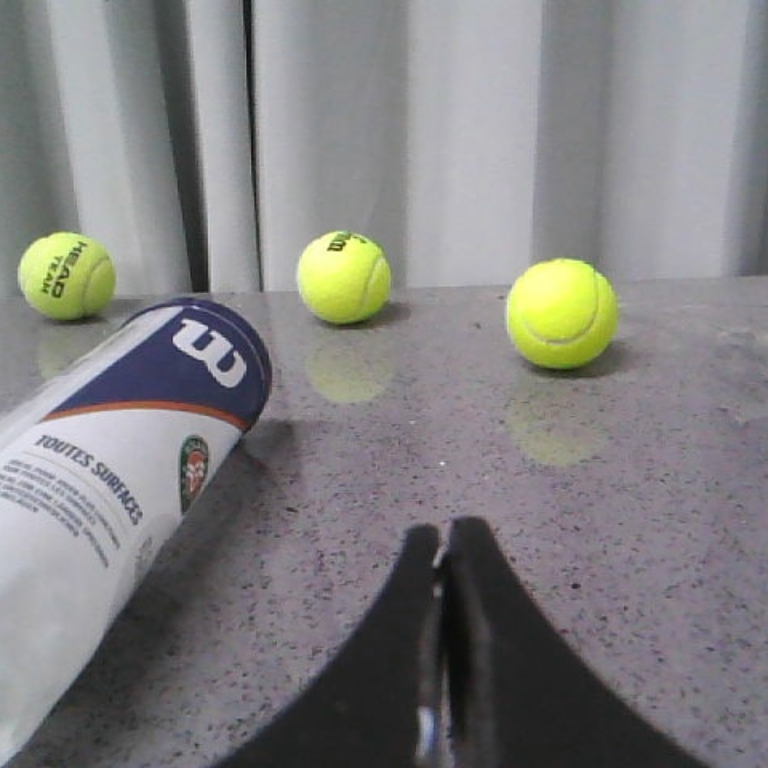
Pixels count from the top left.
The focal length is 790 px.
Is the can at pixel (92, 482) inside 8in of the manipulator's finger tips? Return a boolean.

true

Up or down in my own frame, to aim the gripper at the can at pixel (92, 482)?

down

